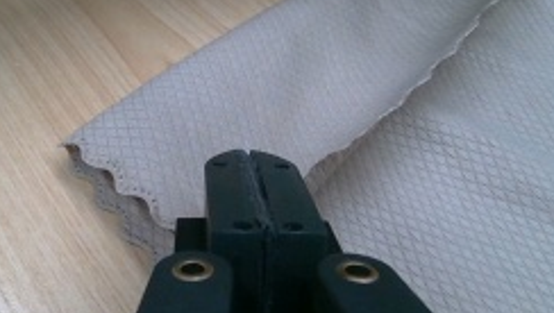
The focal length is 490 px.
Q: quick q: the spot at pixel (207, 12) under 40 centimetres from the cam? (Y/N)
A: Y
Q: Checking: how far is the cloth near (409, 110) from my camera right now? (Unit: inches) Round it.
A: Roughly 7 inches.
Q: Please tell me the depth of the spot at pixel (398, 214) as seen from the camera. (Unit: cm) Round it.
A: It's 13 centimetres away.
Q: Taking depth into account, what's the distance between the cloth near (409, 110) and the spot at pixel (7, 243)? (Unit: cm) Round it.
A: Close to 13 centimetres.
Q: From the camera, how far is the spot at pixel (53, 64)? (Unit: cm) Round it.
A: 16 centimetres, roughly.
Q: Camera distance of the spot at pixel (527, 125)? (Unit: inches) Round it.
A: Looks like 7 inches.
